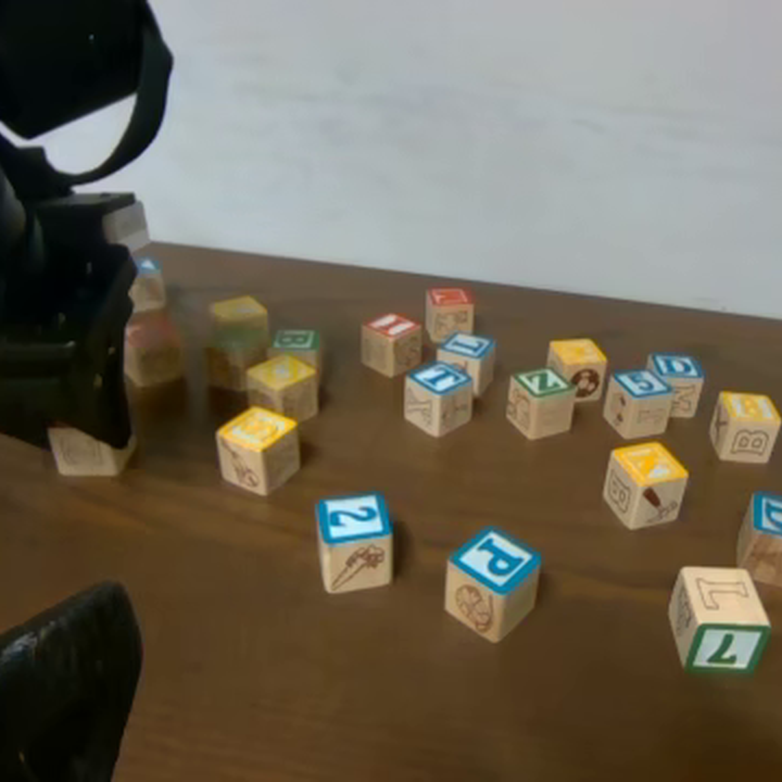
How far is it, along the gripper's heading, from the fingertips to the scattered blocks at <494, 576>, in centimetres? 15.8
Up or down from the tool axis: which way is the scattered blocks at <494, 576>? down
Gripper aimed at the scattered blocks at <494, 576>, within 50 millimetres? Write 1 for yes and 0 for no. 0
